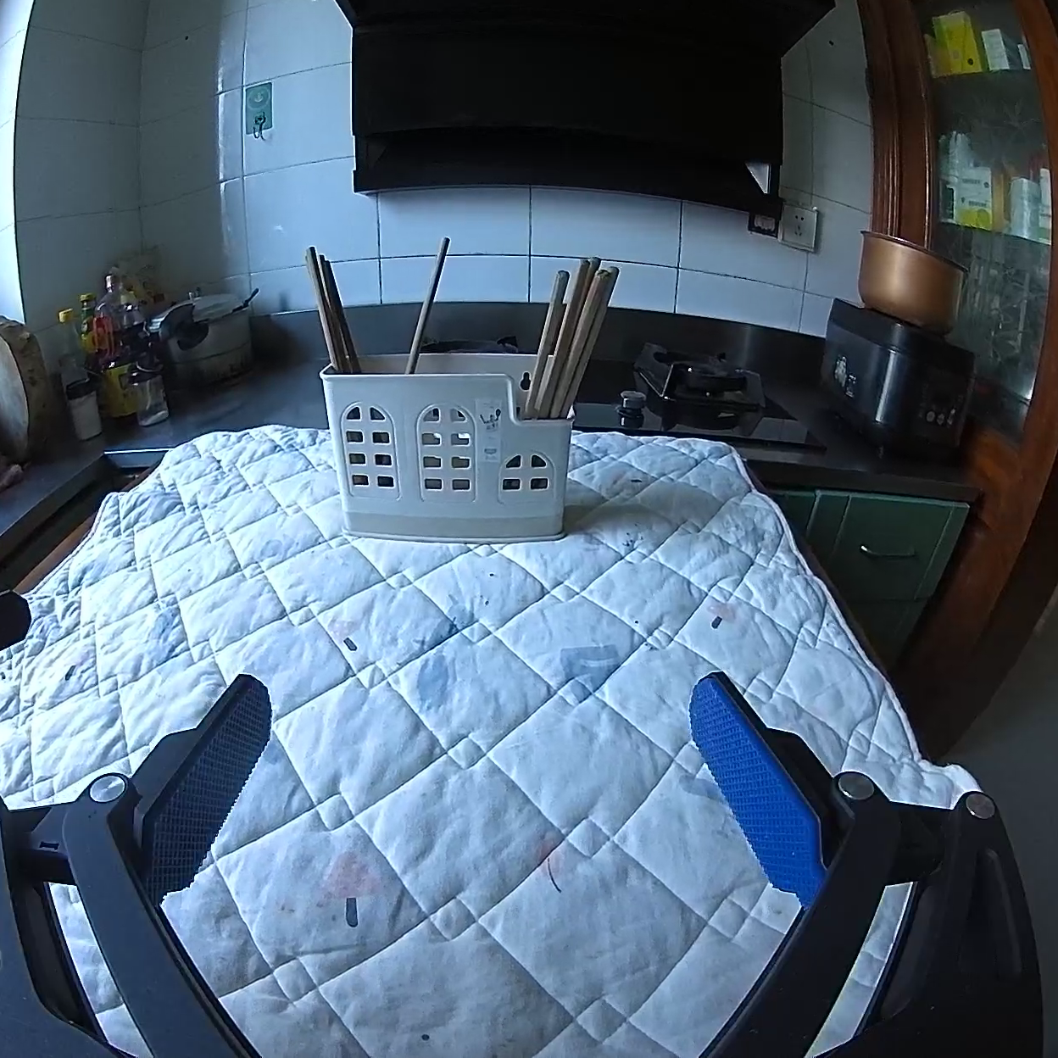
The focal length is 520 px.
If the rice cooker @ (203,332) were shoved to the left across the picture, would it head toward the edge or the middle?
the edge
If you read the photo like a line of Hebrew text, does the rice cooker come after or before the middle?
after
